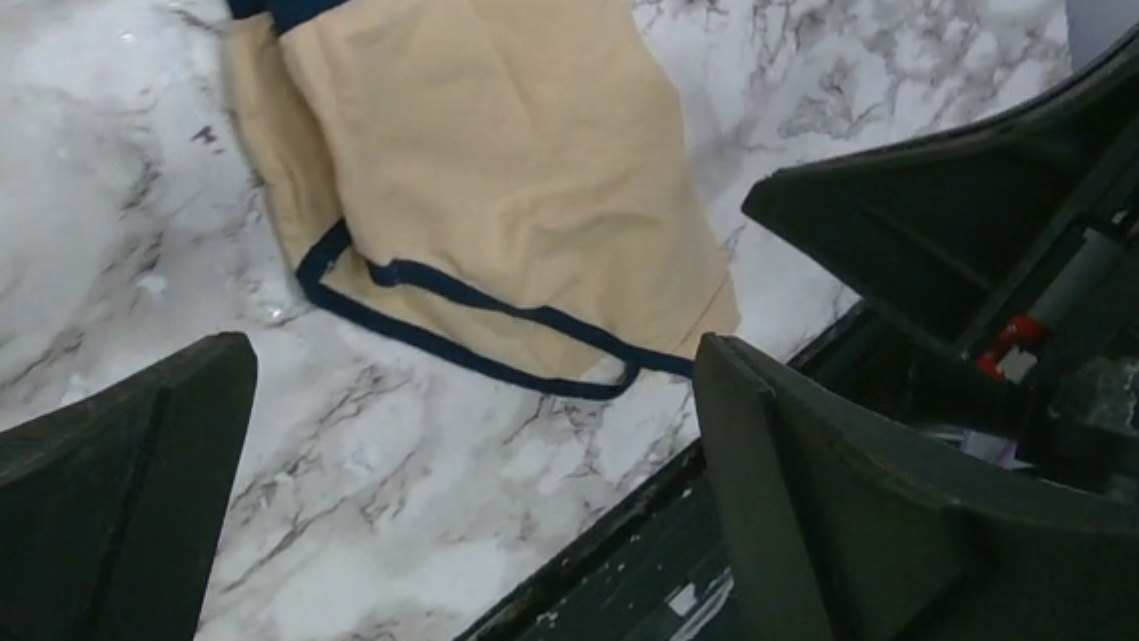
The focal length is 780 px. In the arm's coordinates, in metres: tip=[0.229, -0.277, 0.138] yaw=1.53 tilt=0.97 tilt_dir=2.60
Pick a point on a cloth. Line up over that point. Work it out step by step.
Cloth: pixel (457, 114)
Spot straight below the gripper: (266, 295)
Gap right in the picture ≈ 0.067 m
Gap up in the picture ≈ 0.061 m
Picture right, in the arm's axes = (cos(yaw), sin(yaw)) = (cos(1.53), sin(1.53)) = (0.041, 0.999)
Picture up, in the arm's axes = (-sin(yaw), cos(yaw)) = (-0.999, 0.041)
Move = gap right * picture right + gap up * picture up = 0.067 * (0.041, 0.999) + 0.061 * (-0.999, 0.041) = (-0.058, 0.069) m
Target = tip + move = (0.229, -0.277) + (-0.058, 0.069) = (0.171, -0.208) m
Length of the move = sqrt((-0.058)^2 + 0.069^2) = 0.090 m
Lined up already (within 0.02 m)? 0.090 >= 0.02, so no
